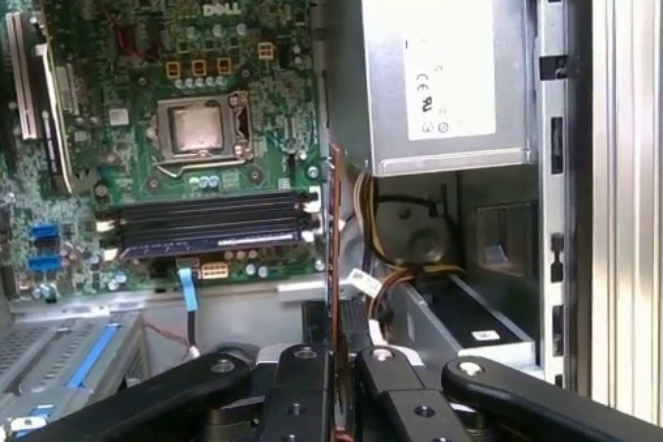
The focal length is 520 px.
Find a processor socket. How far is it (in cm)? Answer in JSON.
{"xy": [202, 129], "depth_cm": 37.3}
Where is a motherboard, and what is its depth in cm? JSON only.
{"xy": [150, 121], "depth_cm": 37.3}
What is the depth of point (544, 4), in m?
0.23
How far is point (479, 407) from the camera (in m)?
0.10
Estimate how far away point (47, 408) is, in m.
0.27
